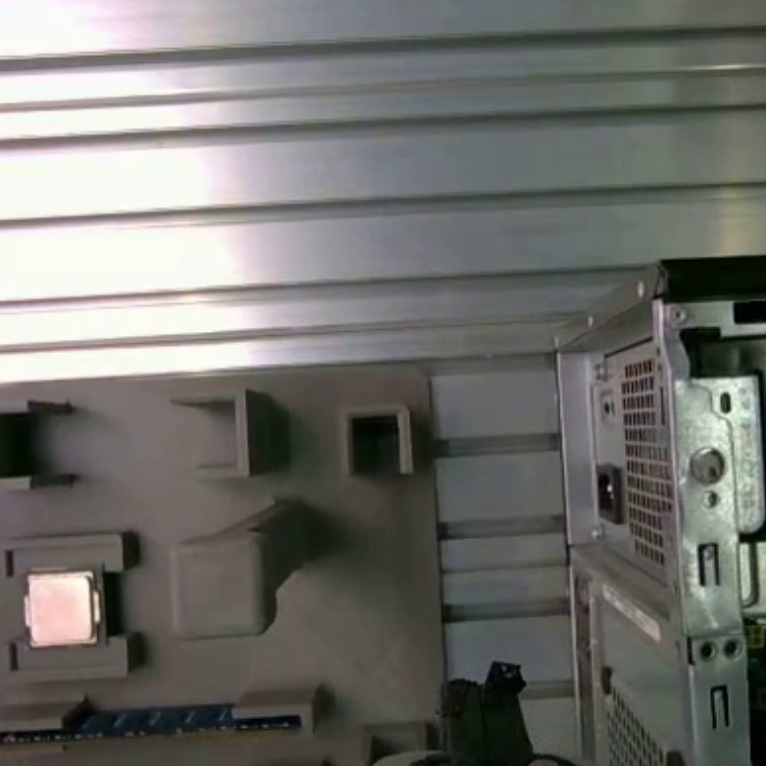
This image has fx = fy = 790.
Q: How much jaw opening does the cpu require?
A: I'd estimate 3.5 cm.
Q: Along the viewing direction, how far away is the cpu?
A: Roughly 35.8 cm.
